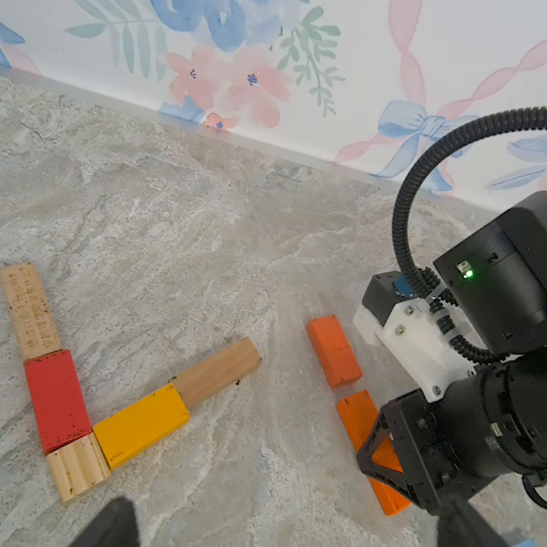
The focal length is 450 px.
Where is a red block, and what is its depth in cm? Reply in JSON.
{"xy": [48, 371], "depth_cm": 30.7}
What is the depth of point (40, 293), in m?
0.334
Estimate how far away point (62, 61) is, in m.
0.495
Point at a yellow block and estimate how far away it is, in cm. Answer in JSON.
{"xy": [155, 415], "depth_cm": 31.6}
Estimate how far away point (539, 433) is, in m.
0.237
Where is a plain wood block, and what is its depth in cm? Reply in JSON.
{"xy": [235, 362], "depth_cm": 36.4}
